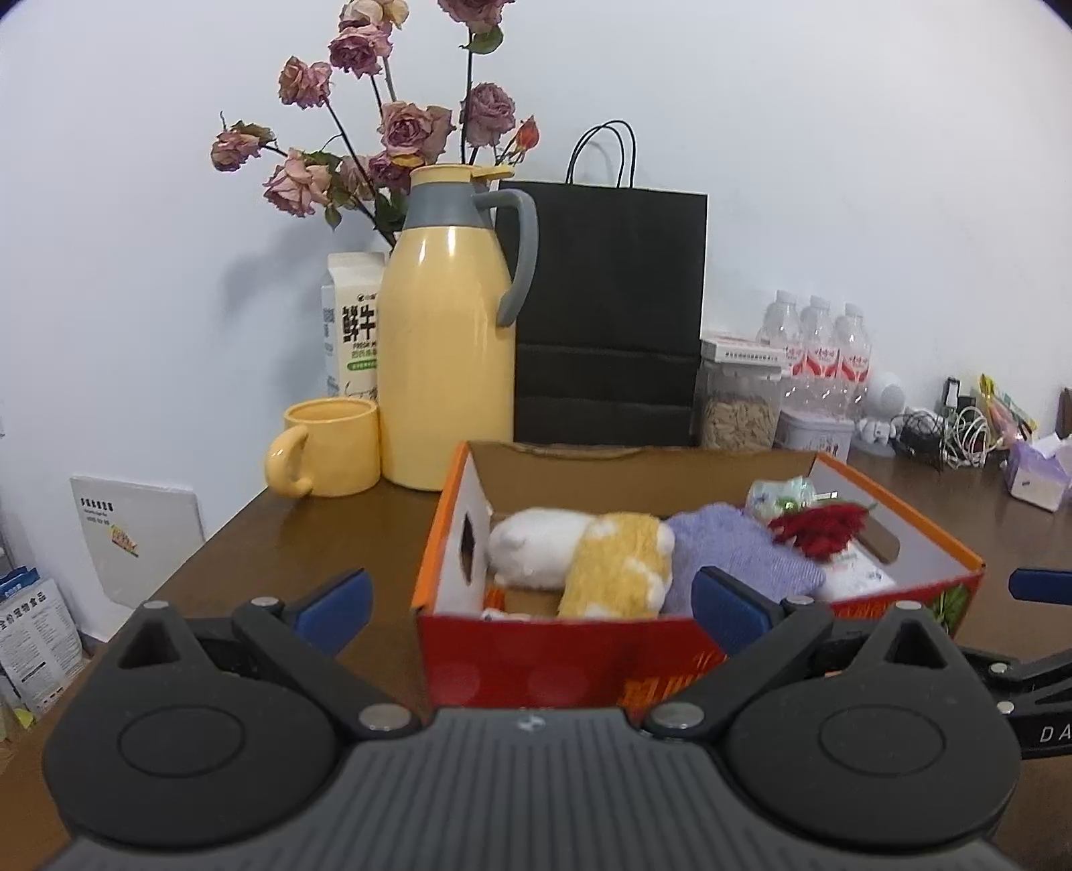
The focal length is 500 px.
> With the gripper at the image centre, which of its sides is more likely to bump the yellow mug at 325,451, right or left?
left
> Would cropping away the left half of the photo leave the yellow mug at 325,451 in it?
no
